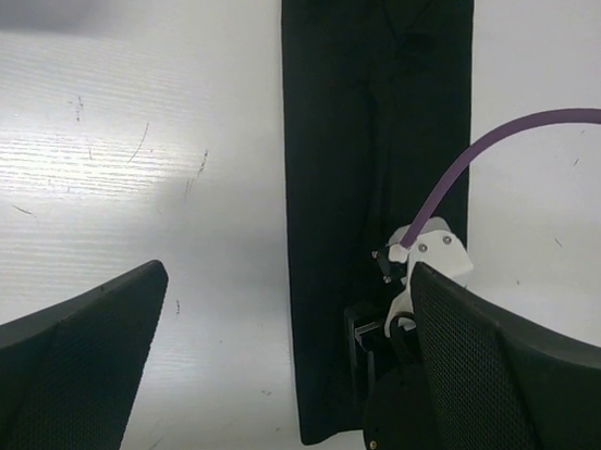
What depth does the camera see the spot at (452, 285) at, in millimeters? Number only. 122
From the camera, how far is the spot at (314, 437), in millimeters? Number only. 420
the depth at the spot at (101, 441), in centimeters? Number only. 10.4
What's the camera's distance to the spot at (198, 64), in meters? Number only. 0.369
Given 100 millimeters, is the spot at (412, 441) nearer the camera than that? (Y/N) N
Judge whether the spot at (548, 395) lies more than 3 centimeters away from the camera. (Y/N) Y
